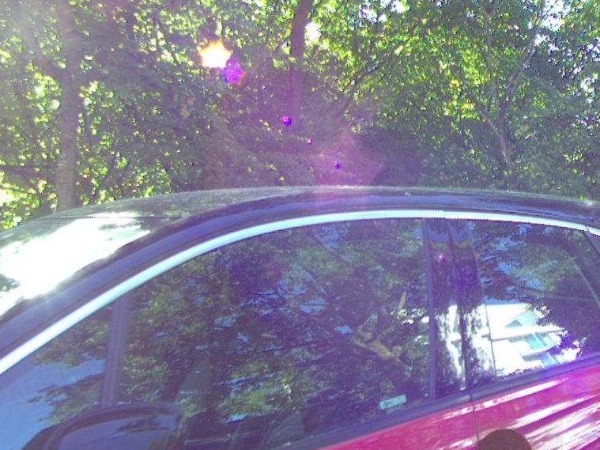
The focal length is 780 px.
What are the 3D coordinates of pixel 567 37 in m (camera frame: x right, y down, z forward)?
(3.48, -2.34, 9.81)

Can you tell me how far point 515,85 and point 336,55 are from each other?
235 centimetres

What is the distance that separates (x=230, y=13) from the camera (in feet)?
19.3

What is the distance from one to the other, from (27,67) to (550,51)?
6589mm

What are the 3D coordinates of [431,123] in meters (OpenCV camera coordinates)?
(2.06, -1.52, 12.04)

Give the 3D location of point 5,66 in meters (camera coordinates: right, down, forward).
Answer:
(-3.33, -1.75, 9.38)

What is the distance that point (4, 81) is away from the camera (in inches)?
346

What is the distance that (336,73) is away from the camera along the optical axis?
35.1ft

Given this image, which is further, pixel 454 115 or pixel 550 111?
pixel 454 115

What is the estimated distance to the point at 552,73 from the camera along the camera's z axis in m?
9.96

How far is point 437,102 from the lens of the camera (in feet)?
38.4

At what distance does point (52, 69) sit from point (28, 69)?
8.25 ft

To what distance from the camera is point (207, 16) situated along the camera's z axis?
4973 mm

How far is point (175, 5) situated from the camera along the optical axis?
4688mm

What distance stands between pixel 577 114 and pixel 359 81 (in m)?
3.72

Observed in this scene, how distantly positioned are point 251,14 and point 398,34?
13.5 ft

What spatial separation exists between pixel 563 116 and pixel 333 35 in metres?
3.83

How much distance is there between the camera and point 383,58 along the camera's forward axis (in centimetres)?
1063

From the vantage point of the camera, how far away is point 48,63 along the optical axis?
236 inches
